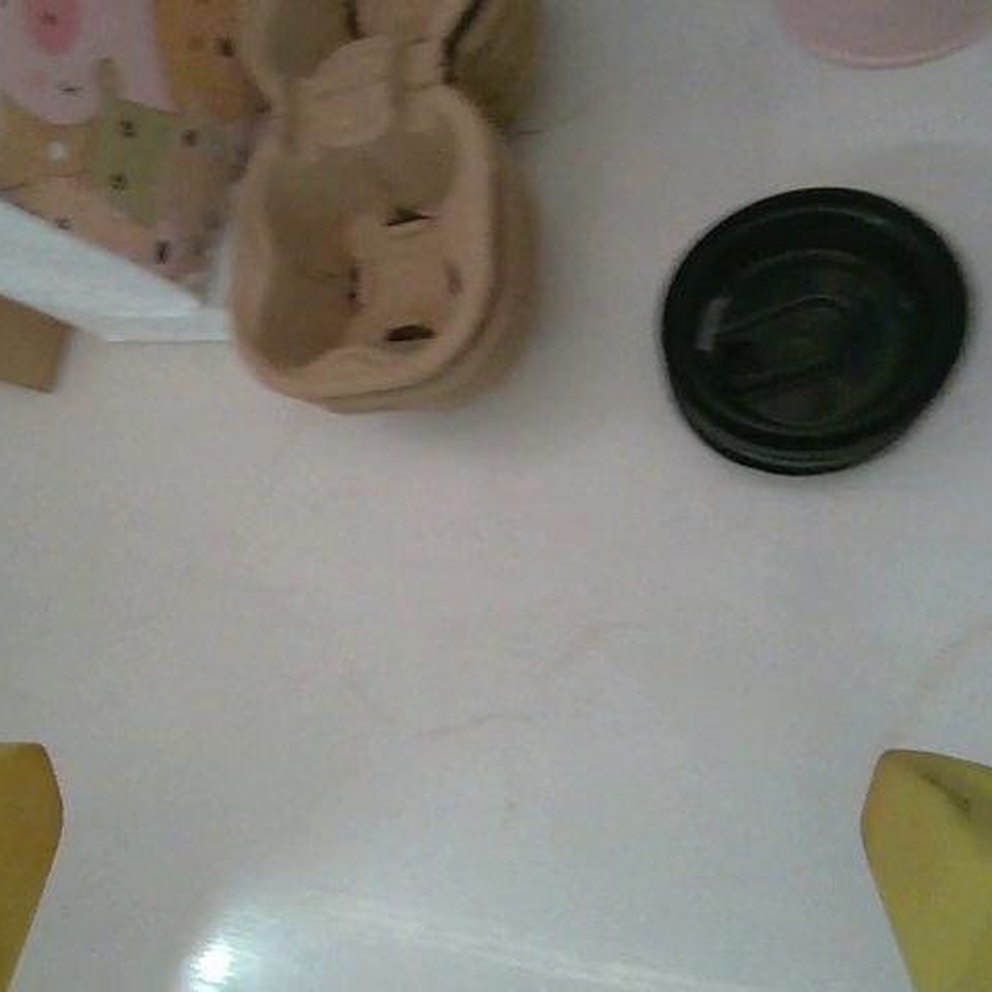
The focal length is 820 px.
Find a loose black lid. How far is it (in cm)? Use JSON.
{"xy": [811, 329], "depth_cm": 26.4}
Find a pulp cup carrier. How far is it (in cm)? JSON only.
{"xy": [375, 249], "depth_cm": 32.0}
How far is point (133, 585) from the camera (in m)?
0.406
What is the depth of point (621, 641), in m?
0.307
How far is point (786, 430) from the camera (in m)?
0.245
